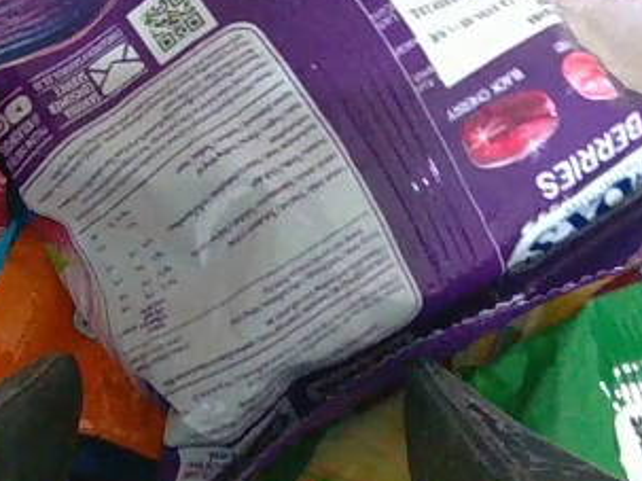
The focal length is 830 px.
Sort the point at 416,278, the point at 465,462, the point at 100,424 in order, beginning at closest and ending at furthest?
the point at 465,462
the point at 416,278
the point at 100,424

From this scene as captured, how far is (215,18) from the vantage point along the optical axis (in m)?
0.140

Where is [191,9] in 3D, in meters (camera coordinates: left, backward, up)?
(0.022, -0.141, 0.039)

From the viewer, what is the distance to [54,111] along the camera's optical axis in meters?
0.141

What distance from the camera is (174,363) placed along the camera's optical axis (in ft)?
0.460

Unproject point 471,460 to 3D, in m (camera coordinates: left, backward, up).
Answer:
(-0.018, -0.102, -0.027)

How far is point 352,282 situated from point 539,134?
0.134 ft

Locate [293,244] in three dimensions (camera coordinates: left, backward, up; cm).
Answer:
(0.5, -13.4, -0.1)

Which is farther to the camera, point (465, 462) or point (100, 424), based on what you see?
point (100, 424)

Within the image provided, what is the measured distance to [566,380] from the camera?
0.135m

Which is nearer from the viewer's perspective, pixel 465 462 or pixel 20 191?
pixel 465 462

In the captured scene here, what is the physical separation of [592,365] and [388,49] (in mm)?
62

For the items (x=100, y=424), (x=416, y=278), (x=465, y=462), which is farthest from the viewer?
(x=100, y=424)

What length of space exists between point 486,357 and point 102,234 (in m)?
0.068

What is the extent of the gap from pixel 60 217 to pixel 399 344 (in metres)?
0.062

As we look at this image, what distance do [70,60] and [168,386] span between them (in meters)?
0.059

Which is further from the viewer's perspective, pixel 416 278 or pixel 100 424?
pixel 100 424

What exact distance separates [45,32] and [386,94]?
6.1cm

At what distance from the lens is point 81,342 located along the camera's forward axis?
6.41 inches

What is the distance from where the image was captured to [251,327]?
13.6 cm

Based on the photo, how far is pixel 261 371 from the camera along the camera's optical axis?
13.7cm

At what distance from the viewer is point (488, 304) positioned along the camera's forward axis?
141 millimetres

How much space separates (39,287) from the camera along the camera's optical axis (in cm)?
16.3
